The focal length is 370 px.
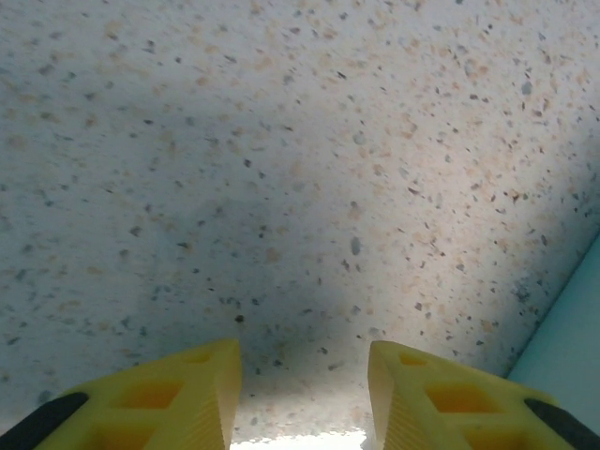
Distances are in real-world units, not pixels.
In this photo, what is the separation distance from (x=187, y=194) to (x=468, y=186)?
0.09 m

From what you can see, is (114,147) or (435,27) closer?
(114,147)

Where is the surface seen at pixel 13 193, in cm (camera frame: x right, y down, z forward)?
(-7.5, -0.8, 9.5)

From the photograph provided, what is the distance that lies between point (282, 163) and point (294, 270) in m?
0.03

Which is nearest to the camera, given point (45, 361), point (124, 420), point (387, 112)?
point (124, 420)

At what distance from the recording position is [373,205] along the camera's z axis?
4.55 inches

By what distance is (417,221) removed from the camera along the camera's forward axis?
11.9cm

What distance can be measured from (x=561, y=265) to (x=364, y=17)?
0.363 feet

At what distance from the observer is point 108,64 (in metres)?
0.10

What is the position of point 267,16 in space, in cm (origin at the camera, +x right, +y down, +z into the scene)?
(-1.0, -6.3, 11.0)

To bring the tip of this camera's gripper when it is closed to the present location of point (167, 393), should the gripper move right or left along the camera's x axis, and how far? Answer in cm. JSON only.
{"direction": "left", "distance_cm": 2.8}

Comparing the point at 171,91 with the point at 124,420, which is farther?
the point at 171,91

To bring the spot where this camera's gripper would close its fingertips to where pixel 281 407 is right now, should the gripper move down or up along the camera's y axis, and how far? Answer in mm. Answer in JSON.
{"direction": "down", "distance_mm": 20}

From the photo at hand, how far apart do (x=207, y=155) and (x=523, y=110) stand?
4.34 inches

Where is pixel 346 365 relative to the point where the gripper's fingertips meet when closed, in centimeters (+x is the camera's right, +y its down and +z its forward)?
(1.3, 0.9, 2.0)

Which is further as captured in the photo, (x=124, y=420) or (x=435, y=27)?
(x=435, y=27)

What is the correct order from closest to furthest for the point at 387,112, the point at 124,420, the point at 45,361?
the point at 124,420, the point at 45,361, the point at 387,112

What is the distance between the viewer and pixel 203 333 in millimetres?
104

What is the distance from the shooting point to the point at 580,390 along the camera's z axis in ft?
0.34

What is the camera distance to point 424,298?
0.389 ft

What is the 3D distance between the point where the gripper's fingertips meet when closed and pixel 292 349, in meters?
0.02

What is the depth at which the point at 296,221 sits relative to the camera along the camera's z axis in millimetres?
110

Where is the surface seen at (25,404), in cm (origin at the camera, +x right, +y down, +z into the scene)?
(-7.2, 4.7, 9.4)

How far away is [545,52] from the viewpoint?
13.1 centimetres

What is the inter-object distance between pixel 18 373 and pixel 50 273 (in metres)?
0.03

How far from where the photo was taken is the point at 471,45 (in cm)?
12.4

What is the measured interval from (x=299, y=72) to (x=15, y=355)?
0.11 meters
